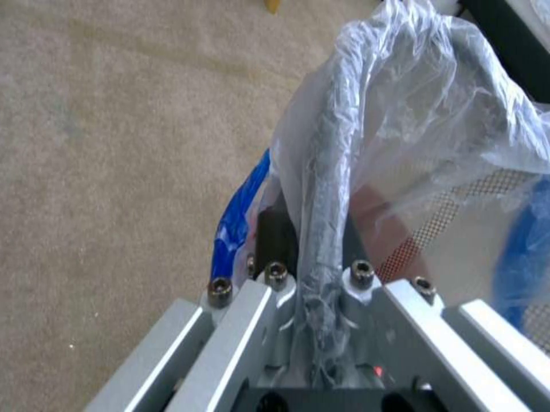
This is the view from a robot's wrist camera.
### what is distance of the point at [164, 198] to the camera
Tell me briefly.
I'd say 52 cm.

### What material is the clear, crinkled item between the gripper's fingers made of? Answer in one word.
Plastic

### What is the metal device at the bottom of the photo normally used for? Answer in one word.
Gripping

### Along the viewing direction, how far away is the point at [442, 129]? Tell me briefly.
Its depth is about 16 cm.

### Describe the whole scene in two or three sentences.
A silver metal gripper reaches in from the bottom of the photo, with crinkled clear plastic between its fingers. Blue material shows on both sides of the plastic, and there is a mesh-like pattern on the right. Beige carpet covers the left side of the view.

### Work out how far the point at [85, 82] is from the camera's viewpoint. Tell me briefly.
Estimated at 55 cm.

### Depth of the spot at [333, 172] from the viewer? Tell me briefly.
Around 10 cm.

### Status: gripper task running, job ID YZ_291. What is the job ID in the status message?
The job ID is YZ_291.

